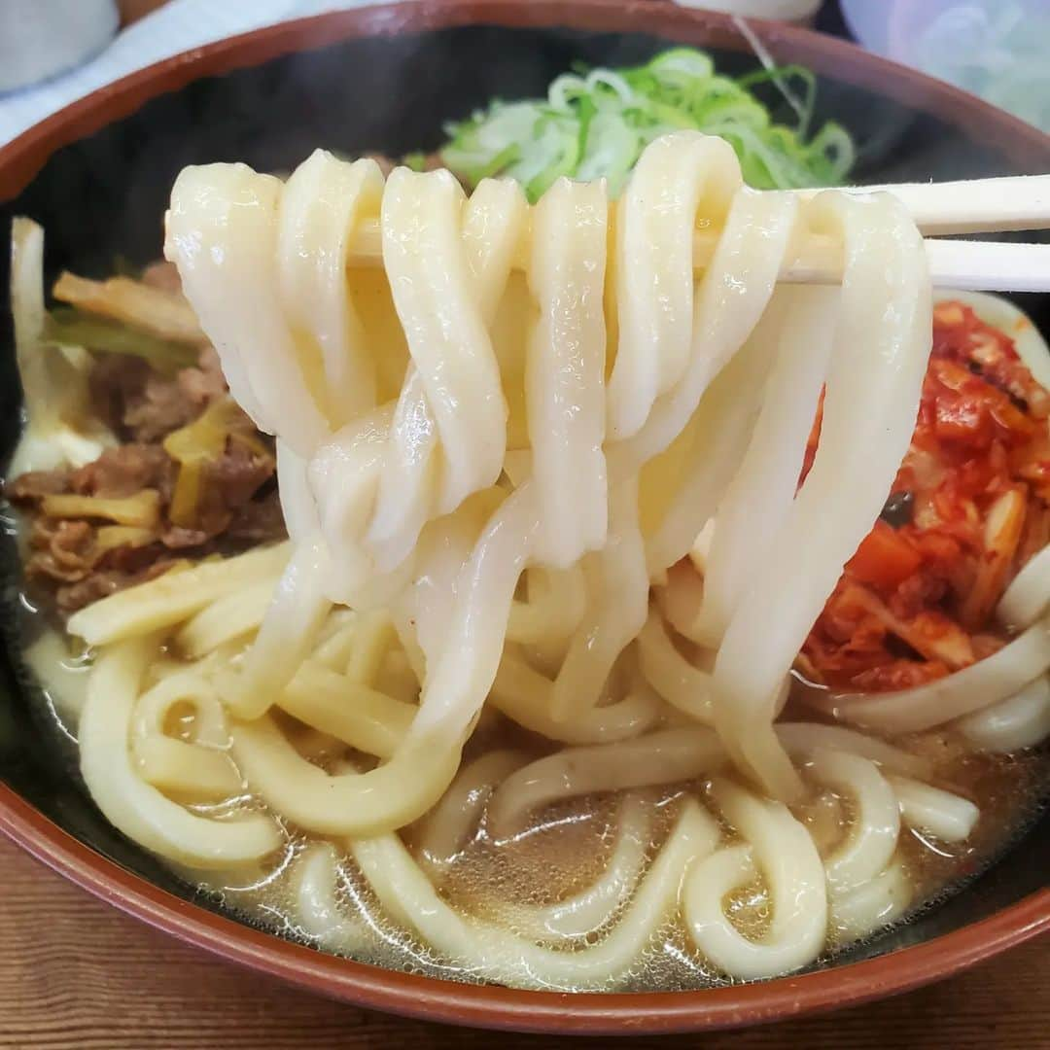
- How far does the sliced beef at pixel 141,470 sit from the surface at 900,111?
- 0.169 m
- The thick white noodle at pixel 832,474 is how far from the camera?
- 0.212 m
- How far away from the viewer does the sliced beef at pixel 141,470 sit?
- 0.273 m
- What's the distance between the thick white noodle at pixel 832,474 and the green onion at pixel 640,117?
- 0.132 m
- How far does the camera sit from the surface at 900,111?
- 0.313 m
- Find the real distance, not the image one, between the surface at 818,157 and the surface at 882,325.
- 0.133 m
